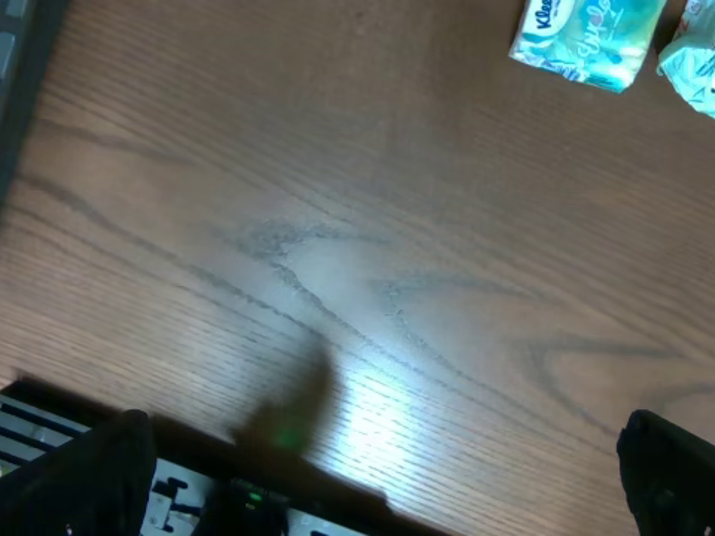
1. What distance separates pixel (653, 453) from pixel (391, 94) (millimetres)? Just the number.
274
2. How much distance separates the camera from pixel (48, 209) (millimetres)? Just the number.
354
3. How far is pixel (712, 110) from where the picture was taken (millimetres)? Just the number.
273
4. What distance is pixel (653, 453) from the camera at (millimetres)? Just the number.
78
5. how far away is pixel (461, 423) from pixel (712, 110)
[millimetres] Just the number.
260
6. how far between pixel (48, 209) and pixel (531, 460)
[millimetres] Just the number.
396
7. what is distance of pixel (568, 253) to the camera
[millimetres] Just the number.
319
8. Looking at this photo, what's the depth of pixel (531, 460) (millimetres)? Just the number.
354
